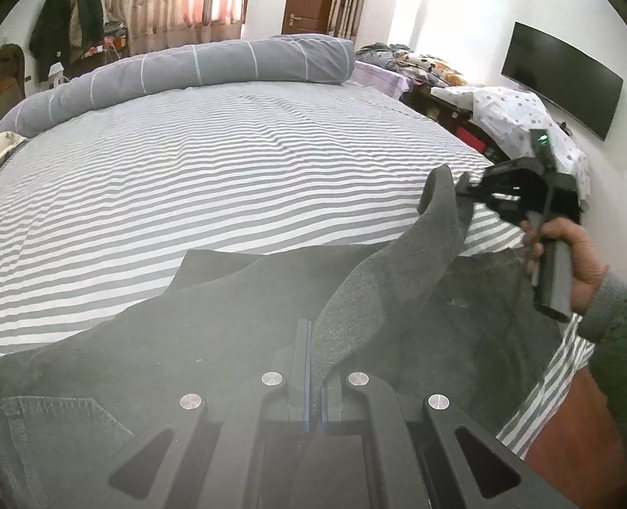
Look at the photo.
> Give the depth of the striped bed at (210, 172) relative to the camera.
31.2 cm
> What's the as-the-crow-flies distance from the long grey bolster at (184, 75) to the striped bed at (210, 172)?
62.4 cm
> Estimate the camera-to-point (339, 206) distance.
30.0 cm
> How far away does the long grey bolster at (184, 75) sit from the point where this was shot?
61.2 cm
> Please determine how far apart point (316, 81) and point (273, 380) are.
103.3 cm
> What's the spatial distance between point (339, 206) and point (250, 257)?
13.3 cm
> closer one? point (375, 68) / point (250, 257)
point (250, 257)
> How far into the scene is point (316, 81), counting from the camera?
83.6 cm
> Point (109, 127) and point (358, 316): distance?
64.3 cm
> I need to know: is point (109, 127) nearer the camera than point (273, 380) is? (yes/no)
no
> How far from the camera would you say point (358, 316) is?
12.2 cm
